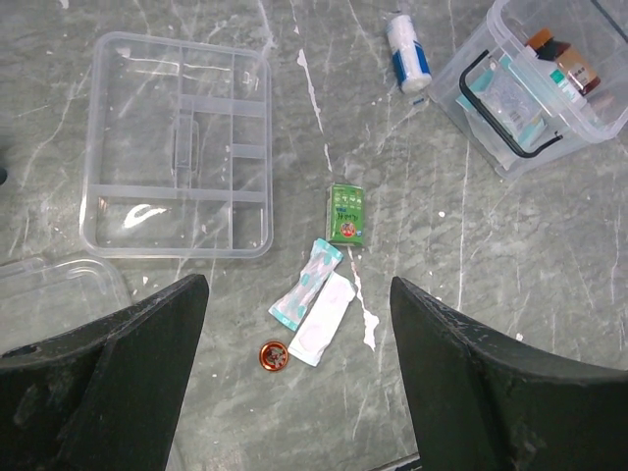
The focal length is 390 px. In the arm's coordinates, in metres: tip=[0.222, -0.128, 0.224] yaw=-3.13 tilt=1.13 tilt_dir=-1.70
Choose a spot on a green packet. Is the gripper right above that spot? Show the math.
Green packet: at (345, 203)
Where the gripper would land: (249, 312)
Gap right in the image ≈ 0.085 m
Gap up in the image ≈ 0.105 m
Image right, in the arm's axes = (cos(yaw), sin(yaw)) = (cos(-3.13), sin(-3.13)) = (-1.000, -0.012)
Image up, in the arm's axes = (-sin(yaw), cos(yaw)) = (0.012, -1.000)
Move = gap right × image right + gap up × image up = 0.085 × (-1.000, -0.012) + 0.105 × (0.012, -1.000) = (-0.084, -0.106) m
Target = tip + move = (0.222, -0.128) + (-0.084, -0.106) = (0.138, -0.234) m
Distance to move = √((-0.084)² + (-0.106)²) = 0.135 m
Lined up (within 0.02 m)? 0.135 ≥ 0.02, so no
